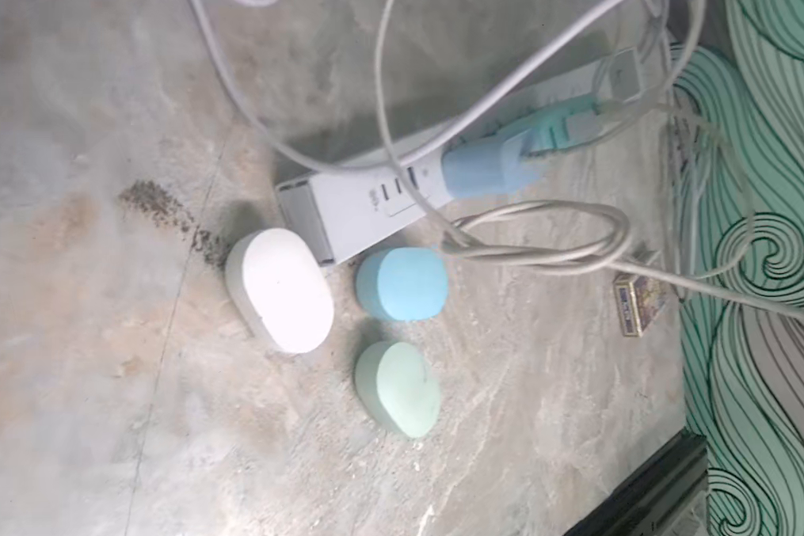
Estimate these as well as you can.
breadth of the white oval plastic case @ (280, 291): 4.4cm
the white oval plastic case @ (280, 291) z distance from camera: 25.1cm
